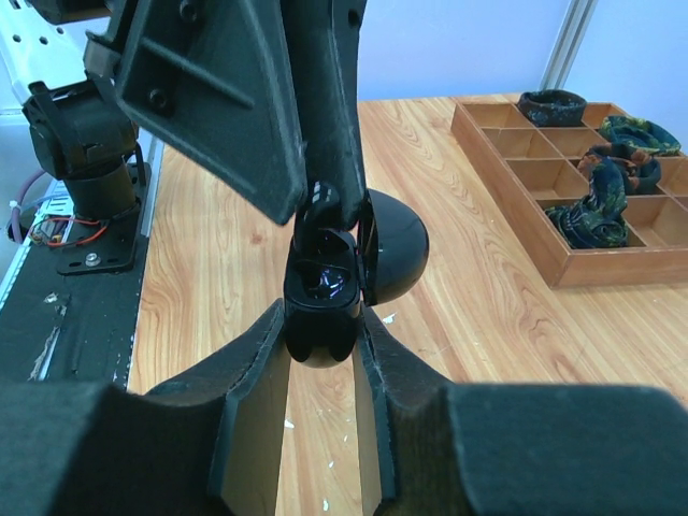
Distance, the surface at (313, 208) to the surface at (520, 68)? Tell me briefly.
847 millimeters
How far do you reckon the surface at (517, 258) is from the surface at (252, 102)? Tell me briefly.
roughly 409 millimeters
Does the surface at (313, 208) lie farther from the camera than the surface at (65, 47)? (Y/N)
N
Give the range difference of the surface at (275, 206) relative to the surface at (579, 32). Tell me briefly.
Close to -644 millimeters.
